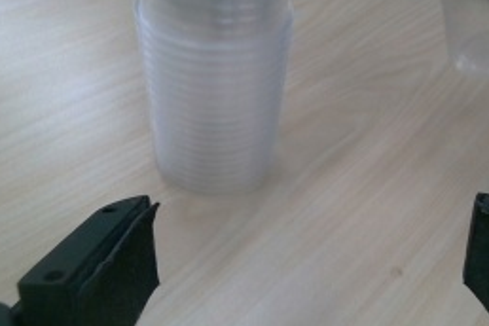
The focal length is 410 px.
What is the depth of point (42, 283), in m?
0.064
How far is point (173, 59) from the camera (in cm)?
16.8
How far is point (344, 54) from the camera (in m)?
0.348
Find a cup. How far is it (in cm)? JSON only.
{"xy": [213, 16], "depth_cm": 15.6}
